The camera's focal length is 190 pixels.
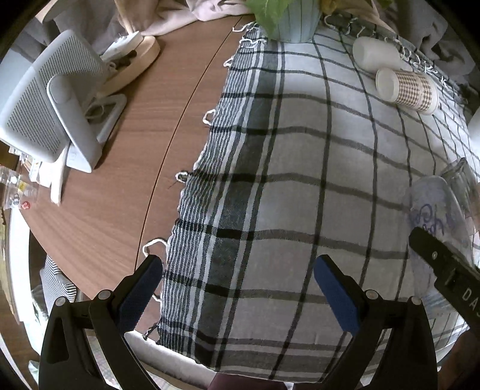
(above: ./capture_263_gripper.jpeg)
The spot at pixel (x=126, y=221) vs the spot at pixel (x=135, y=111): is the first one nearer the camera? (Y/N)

Y

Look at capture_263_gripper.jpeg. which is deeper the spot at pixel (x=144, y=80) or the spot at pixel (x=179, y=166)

The spot at pixel (x=144, y=80)

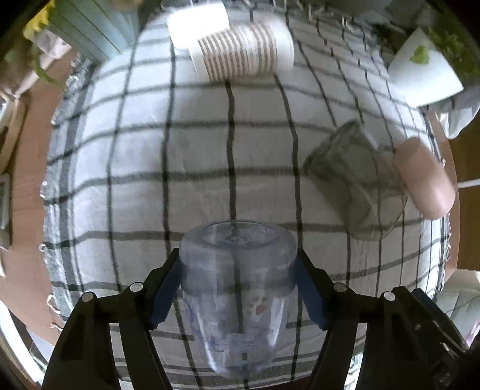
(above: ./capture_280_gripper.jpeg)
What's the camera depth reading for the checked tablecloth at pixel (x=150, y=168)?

~15.5 centimeters

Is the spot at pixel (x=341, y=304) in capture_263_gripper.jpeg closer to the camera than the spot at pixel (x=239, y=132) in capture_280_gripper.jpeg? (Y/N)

Y

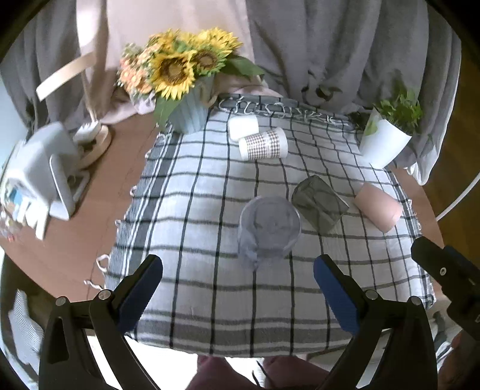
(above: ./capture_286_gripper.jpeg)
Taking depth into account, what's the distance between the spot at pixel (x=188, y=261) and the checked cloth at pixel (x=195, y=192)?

~13.3 centimeters

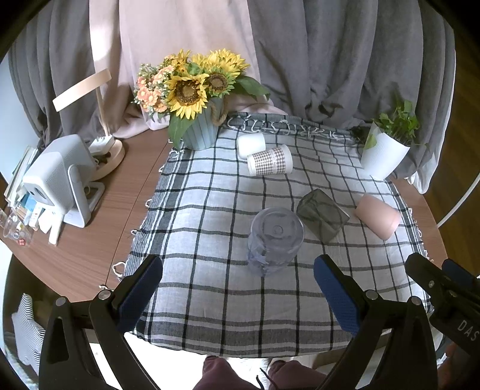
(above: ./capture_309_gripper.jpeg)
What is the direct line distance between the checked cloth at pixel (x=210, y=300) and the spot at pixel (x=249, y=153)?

~33.5 centimeters

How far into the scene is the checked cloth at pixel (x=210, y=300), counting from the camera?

~26.6 centimeters

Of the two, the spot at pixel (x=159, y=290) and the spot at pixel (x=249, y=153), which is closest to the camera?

The spot at pixel (x=159, y=290)

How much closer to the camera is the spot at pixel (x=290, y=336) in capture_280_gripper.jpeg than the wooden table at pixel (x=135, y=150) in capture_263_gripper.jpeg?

5.1 centimeters

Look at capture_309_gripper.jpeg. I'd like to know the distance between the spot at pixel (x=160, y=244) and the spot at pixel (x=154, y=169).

~22.7 centimeters

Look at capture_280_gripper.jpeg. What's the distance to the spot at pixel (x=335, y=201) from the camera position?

~17.1 centimeters

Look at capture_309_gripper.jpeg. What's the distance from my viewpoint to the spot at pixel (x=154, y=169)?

~45.5 centimeters

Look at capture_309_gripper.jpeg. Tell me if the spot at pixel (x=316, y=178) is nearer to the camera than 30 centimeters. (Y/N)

N

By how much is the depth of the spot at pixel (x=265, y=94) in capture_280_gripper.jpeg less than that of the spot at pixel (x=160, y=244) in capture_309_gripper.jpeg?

14.9 centimeters

